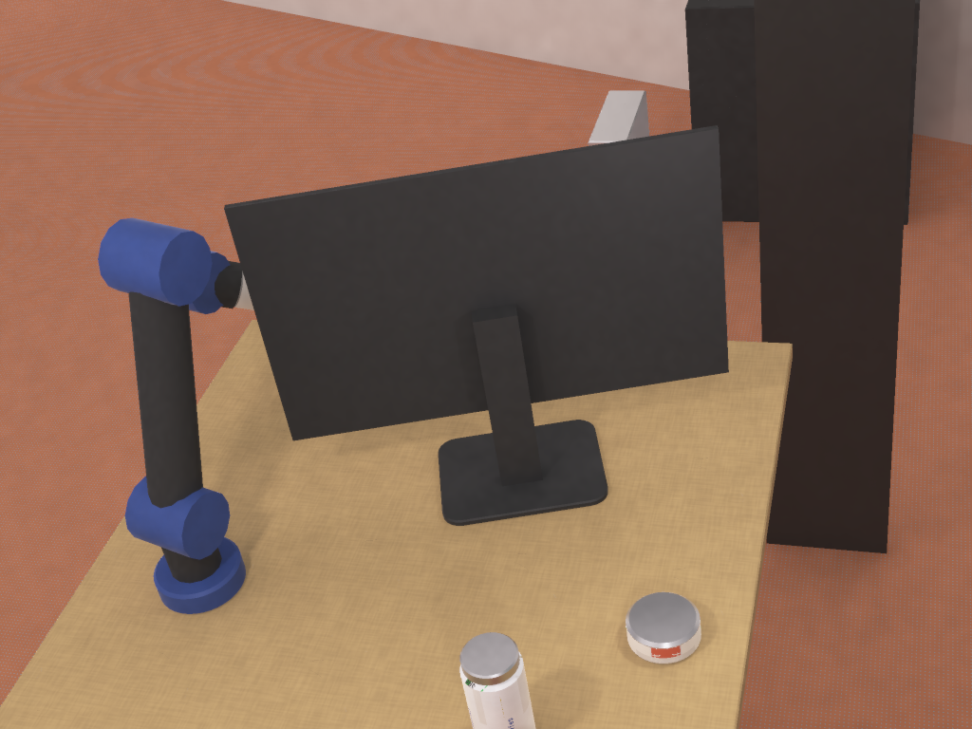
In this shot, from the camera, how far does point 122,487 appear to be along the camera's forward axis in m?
3.427

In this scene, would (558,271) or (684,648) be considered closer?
(684,648)

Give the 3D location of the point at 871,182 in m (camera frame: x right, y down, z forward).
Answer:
(0.668, -0.315, 2.365)

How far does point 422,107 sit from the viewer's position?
16.005ft

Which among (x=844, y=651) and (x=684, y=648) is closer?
(x=684, y=648)

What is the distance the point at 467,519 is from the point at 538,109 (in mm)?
3164

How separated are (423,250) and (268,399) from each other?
542 mm

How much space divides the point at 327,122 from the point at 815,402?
105.64 inches

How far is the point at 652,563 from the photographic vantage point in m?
1.682

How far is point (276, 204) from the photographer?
61.74 inches

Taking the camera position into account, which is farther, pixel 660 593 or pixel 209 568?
pixel 209 568

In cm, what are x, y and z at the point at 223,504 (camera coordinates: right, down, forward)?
(-32.5, 17.3, 169.1)

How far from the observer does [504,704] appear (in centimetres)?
141.6

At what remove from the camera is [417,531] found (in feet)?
5.859

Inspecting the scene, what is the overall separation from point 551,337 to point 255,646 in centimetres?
52.5

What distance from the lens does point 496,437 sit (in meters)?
1.765

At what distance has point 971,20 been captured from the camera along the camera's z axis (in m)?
3.933

